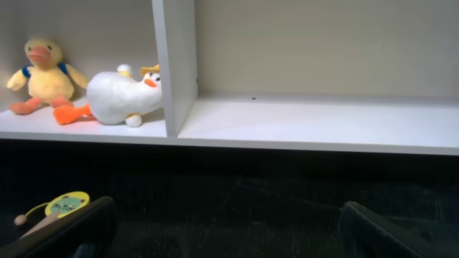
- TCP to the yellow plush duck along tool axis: 297 mm
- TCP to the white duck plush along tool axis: 246 mm
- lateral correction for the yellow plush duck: Left: 300 mm
